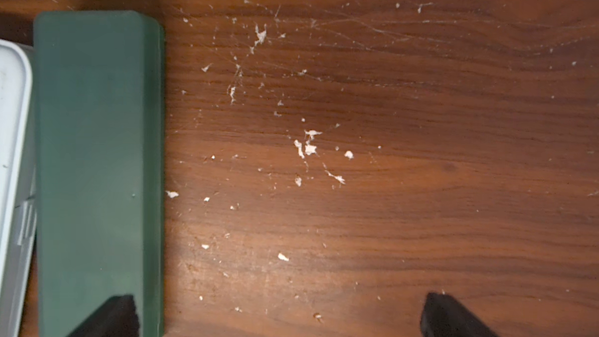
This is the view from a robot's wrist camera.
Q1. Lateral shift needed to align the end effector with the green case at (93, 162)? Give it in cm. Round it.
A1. It's 10 cm to the left.

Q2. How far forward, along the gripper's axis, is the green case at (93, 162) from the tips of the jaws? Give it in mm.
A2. 103 mm more.

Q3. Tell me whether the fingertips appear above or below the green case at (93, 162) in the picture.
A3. The fingertips appear below the green case at (93, 162) in the picture.

